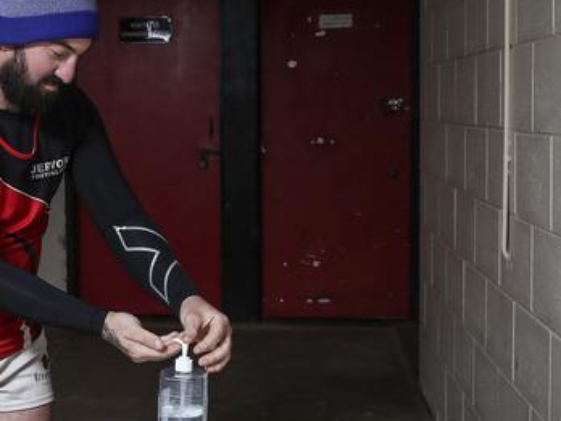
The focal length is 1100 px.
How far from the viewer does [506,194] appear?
2794 millimetres

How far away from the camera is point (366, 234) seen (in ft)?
19.8

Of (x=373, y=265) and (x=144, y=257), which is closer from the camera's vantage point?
(x=144, y=257)

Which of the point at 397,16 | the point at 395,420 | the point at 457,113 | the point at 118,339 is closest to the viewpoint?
the point at 118,339

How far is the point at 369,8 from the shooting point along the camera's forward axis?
5862mm

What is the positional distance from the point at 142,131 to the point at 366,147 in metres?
1.22

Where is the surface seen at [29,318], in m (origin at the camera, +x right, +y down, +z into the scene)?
(-0.45, 0.19, 1.95)

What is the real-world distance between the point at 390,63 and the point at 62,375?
2.37m

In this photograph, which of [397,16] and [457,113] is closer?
[457,113]

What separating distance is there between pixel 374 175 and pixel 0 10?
4106 millimetres

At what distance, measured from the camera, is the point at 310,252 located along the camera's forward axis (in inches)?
239

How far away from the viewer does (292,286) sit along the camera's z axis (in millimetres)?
6095

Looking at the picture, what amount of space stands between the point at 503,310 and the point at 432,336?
1395mm

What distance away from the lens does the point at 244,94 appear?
5906 mm

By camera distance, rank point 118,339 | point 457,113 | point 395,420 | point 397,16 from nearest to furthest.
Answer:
point 118,339 < point 457,113 < point 395,420 < point 397,16

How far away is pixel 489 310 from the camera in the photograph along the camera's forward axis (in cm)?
308

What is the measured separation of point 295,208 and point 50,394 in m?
3.75

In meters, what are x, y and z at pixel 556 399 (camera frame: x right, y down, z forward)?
(0.58, 0.39, 2.34)

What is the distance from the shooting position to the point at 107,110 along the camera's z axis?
5971 mm

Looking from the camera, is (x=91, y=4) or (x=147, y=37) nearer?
(x=91, y=4)

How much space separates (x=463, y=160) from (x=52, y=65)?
1.76 metres

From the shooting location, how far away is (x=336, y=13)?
5.88 m

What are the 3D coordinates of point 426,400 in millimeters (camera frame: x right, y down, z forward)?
(593, 776, 4550)
